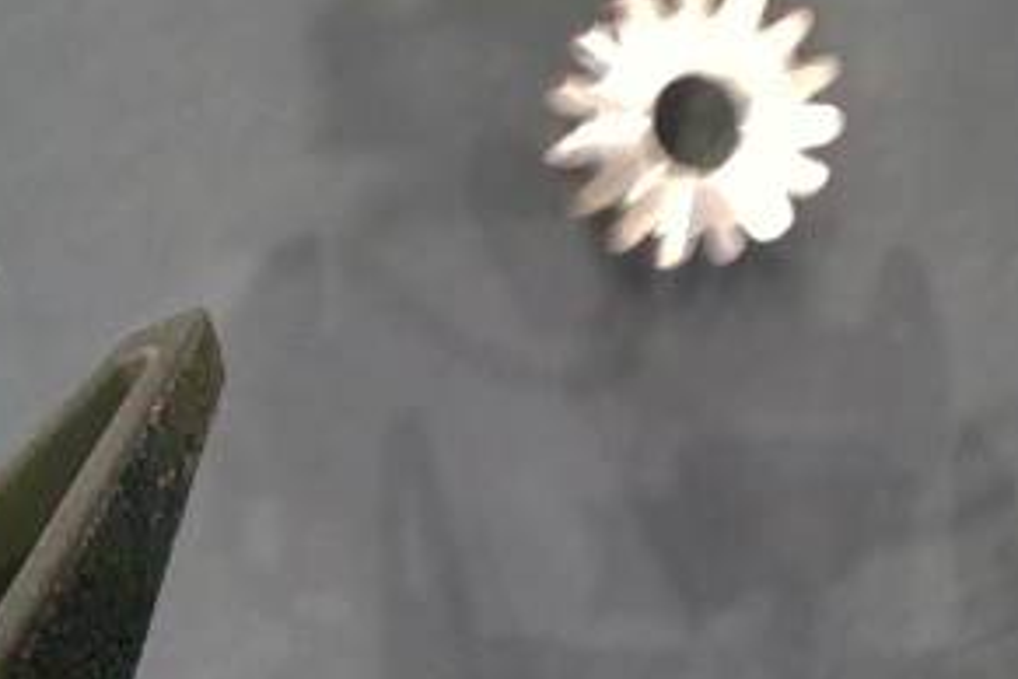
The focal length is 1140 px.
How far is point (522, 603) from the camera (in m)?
0.22
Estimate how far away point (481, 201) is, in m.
0.20
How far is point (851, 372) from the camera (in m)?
0.21
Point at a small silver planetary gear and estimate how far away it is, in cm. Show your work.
Position in the image: (687, 96)
Endpoints: (588, 176), (798, 64)
Size in pixels = √((798 - 588)² + (176 - 64)²) = 238 px
Physical size ≈ 3.5 cm
Distance from the camera = focal length · physical size / size in pixels = 1140 · 3.5 / 238 = 16.8 cm
